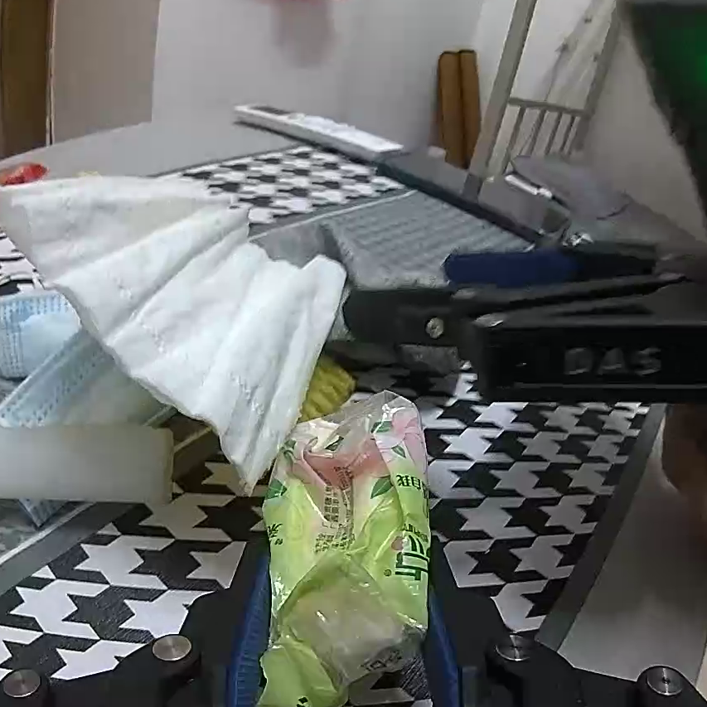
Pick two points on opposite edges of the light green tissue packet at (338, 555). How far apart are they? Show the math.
Real size ~ 3.4 cm
Edge pixels: (269, 553), (428, 559)
Size in the image = sqrt((428 - 269)**2 + (559 - 553)**2) = 159 px
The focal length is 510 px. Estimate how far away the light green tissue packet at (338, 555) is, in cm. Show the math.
Distance = focal length * real size / size in the image = 510 * 3.4 / 159 = 10.9 cm
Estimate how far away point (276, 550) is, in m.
0.11
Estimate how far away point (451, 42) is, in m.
1.75
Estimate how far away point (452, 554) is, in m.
0.16
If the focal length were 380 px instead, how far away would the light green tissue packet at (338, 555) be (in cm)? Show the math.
Distance = focal length * real size / size in the image = 380 * 3.4 / 159 = 8.1 cm
